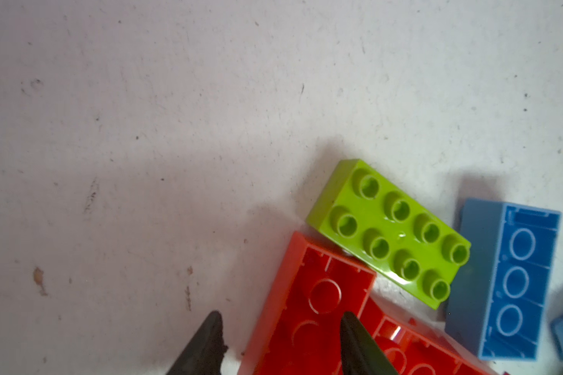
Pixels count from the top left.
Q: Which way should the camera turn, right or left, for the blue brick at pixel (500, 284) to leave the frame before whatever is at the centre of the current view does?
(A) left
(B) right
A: (A)
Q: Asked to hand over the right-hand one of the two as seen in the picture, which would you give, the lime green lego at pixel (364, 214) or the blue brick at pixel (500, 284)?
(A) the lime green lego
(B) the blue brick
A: (B)
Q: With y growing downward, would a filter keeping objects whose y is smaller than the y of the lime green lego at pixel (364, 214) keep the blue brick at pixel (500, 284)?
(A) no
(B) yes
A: (A)
